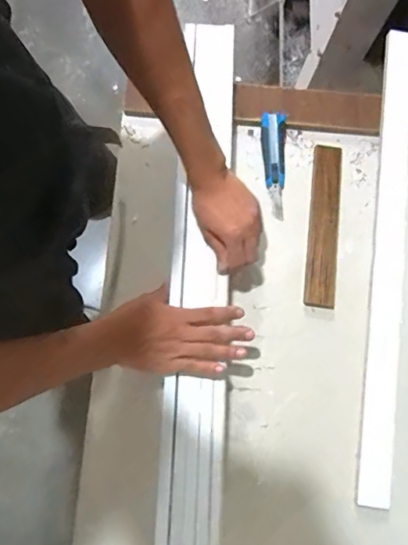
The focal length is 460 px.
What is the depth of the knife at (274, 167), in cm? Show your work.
Opposite edges: (277, 113), (277, 218)
Physical size parallel to the image plane ≈ 17.2 cm
Size in the image = 218 − 113 = 105 px
Depth = focal length × physical size / size in the image = 460 × 17.2 / 105 = 75.4 cm
